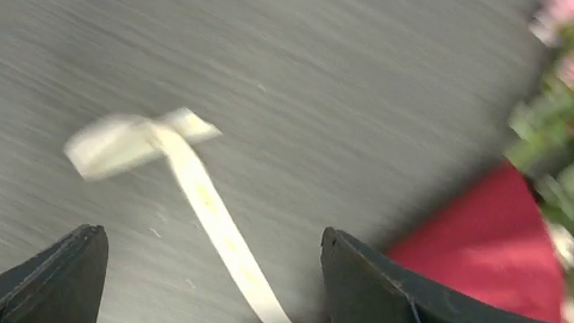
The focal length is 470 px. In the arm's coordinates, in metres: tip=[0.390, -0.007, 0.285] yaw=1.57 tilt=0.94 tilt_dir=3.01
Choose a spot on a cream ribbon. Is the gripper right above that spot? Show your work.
Cream ribbon: at (118, 143)
Going straight down, the gripper lands at: (160, 213)
Error right in the image ~ -0.037 m
Error up in the image ~ 0.061 m
Image right, in the arm's axes = (cos(yaw), sin(yaw)) = (cos(1.57), sin(1.57)) = (0.001, 1.000)
Image up, in the arm's axes = (-sin(yaw), cos(yaw)) = (-1.000, 0.001)
Move = error right * image right + error up * image up = -0.037 * (0.001, 1.000) + 0.061 * (-1.000, 0.001) = (-0.061, -0.037) m
Goal = tip + move = (0.390, -0.007) + (-0.061, -0.037) = (0.329, -0.044) m
Distance to move = sqrt((-0.061)**2 + (-0.037)**2) = 0.071 m
Lined up (within 0.02 m)? 0.071 >= 0.02, so no
